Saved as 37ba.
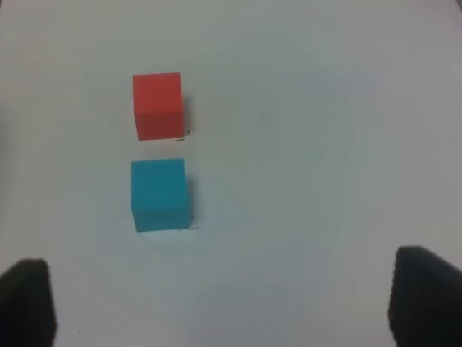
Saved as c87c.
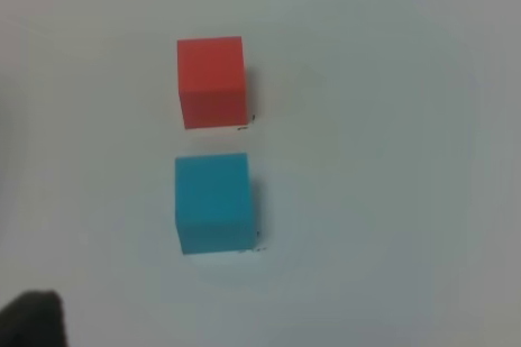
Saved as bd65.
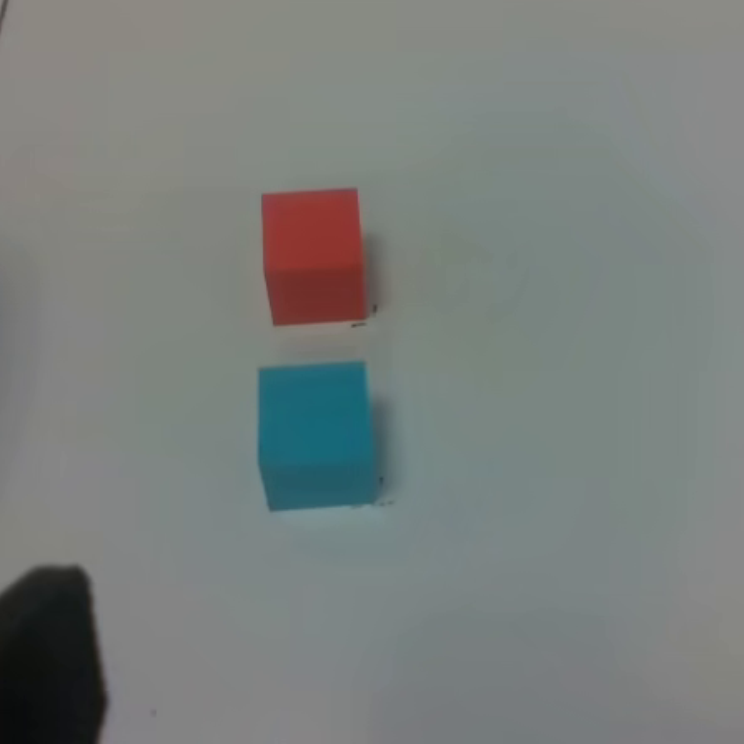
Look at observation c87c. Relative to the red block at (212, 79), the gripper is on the right.
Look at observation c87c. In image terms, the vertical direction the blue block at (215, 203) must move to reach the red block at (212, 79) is up.
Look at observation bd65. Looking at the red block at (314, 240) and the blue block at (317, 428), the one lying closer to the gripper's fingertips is the blue block.
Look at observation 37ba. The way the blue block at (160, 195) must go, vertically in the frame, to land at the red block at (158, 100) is up.
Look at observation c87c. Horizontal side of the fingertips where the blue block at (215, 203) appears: left
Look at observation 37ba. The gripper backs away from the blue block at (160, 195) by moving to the right.
